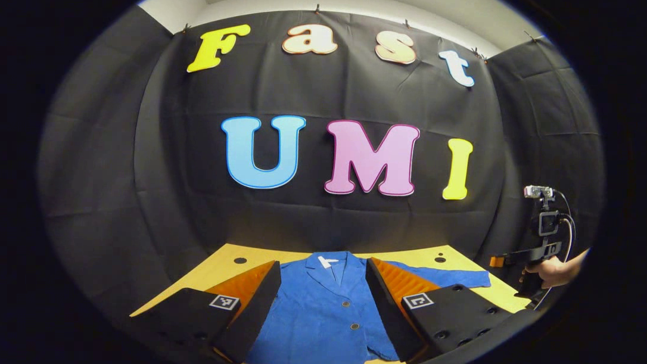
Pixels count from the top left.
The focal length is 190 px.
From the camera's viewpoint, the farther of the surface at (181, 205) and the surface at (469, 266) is the surface at (181, 205).
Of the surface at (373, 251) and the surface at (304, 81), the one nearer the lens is the surface at (304, 81).
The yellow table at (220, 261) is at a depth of 57.3 centimetres.
